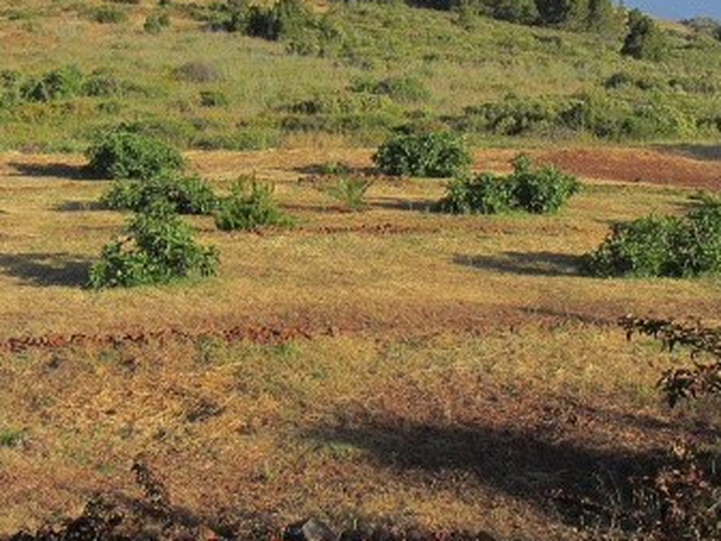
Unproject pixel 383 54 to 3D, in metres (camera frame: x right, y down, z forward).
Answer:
(0.75, -7.15, 33.73)

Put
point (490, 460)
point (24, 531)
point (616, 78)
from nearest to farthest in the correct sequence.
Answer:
point (24, 531) < point (490, 460) < point (616, 78)

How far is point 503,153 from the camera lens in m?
19.5

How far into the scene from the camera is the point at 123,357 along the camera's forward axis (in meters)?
8.02

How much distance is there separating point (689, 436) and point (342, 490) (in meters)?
2.16

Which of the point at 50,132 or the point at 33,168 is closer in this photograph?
the point at 33,168

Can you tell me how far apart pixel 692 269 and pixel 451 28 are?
31883 millimetres

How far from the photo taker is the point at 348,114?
22.6 m

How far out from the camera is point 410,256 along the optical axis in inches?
435

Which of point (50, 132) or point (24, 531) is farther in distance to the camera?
point (50, 132)

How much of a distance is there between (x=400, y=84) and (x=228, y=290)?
60.5 ft

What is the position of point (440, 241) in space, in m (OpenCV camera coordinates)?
(0.92, -0.34, 11.78)

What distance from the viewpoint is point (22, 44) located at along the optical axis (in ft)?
110

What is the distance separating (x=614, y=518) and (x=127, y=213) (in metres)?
9.99

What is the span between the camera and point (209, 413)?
7.00 metres

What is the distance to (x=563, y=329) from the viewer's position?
8382 millimetres

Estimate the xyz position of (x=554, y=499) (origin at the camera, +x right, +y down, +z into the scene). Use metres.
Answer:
(0.96, 1.13, 5.22)

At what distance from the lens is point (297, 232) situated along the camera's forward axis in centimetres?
1224

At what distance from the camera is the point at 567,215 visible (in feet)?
44.2

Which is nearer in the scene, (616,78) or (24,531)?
(24,531)

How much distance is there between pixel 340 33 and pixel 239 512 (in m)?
32.6

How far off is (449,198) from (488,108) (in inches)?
438

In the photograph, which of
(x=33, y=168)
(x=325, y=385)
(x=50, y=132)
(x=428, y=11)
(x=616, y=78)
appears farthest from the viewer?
(x=428, y=11)
